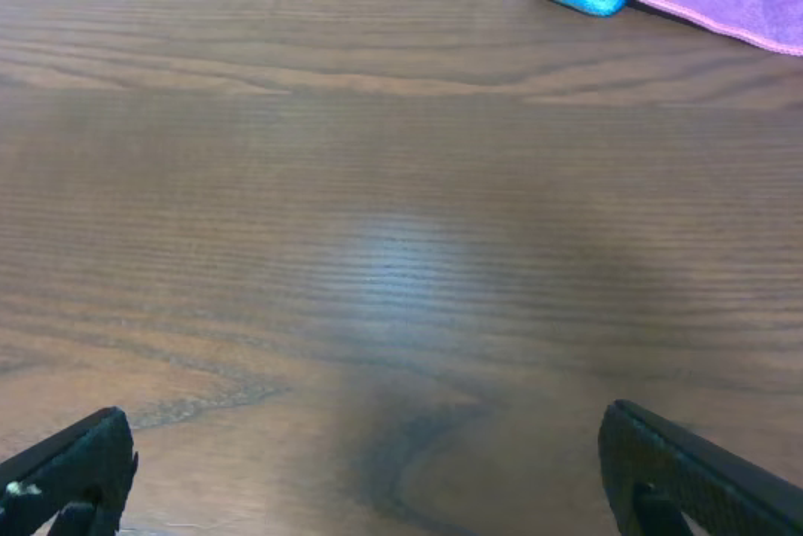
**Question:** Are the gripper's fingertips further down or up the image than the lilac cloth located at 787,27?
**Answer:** down

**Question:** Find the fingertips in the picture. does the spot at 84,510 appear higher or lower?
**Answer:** lower

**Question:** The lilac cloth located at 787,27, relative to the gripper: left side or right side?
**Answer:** right

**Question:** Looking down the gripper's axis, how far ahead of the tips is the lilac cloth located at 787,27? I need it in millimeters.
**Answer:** 260

